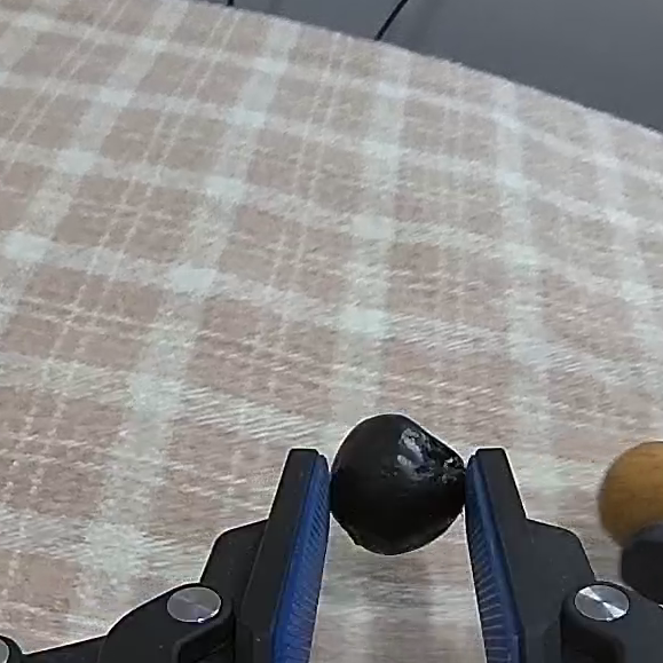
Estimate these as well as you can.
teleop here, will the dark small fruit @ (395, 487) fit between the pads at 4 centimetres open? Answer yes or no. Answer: Yes
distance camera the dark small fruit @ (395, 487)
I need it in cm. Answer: 12 centimetres
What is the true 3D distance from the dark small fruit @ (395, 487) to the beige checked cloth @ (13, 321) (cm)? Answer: 11 centimetres
